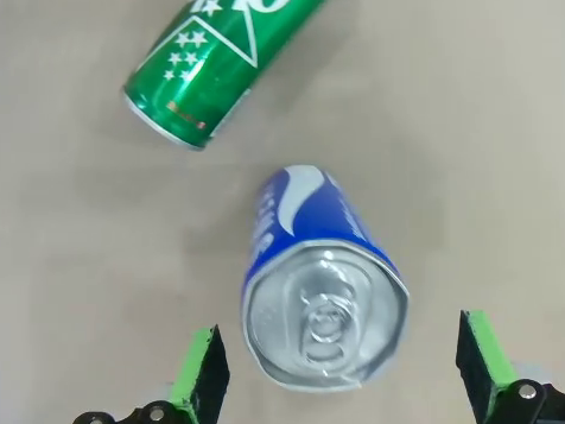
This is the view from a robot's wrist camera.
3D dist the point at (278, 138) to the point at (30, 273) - 19 cm
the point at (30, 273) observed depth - 26 cm
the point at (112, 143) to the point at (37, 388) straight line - 21 cm
